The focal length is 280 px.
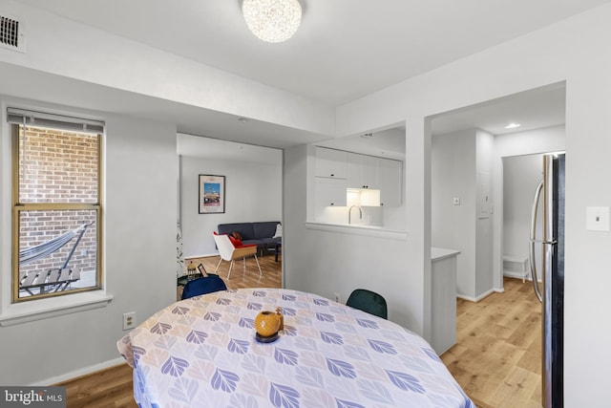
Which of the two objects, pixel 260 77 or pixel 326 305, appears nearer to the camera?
pixel 326 305

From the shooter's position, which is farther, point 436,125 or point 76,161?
point 436,125

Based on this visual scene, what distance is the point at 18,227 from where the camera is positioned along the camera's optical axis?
2027mm

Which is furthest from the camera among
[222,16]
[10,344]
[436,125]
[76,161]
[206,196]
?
[206,196]

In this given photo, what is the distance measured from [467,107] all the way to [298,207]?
2104 millimetres

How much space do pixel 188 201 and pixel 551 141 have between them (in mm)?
6509

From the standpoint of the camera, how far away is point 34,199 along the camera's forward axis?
83.1 inches

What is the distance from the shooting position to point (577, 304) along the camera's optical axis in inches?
59.1

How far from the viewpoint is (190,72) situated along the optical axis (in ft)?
6.73

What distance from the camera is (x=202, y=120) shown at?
2445mm

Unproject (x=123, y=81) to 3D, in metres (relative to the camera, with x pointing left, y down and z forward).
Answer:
(1.15, -0.77, 1.78)

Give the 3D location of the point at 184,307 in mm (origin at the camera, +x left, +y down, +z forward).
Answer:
(753, 643, 1763)

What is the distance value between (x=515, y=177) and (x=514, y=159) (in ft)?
1.09

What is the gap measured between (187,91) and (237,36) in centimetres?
56

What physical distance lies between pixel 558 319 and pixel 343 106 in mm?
2422

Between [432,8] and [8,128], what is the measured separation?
2.82 metres

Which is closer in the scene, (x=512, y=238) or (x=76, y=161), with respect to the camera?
(x=76, y=161)

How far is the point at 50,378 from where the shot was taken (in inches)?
81.3

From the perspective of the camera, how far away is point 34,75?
5.19ft

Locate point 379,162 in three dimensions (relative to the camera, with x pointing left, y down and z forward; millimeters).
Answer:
(-1176, -652, 4492)

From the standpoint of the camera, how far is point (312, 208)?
3492mm

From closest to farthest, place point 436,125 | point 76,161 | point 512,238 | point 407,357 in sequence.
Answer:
point 407,357
point 76,161
point 436,125
point 512,238

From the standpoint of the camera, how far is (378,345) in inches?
50.6
